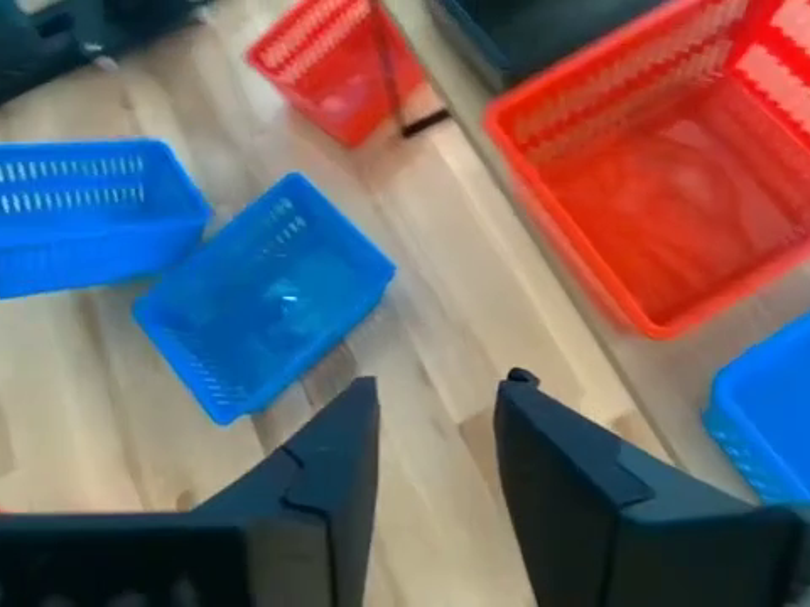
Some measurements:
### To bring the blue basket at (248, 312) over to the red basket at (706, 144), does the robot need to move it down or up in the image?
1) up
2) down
1) up

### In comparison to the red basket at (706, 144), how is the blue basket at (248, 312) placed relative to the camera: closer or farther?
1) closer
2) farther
2) farther

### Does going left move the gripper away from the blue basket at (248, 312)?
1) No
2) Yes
1) No

